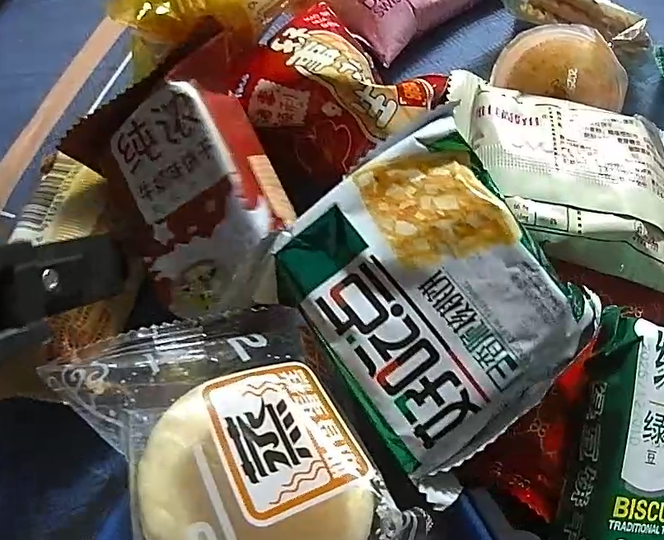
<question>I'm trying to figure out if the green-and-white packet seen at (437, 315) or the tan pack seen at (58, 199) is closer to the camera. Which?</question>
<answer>the green-and-white packet</answer>
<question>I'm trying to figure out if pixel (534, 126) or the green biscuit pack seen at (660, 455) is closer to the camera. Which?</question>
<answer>the green biscuit pack seen at (660, 455)</answer>
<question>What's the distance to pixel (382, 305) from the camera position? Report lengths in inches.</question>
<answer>4.2 in</answer>
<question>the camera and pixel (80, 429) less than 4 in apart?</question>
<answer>no</answer>
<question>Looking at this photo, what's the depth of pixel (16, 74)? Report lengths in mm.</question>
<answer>257 mm</answer>
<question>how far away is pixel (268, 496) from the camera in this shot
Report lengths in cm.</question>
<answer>9.4 cm</answer>
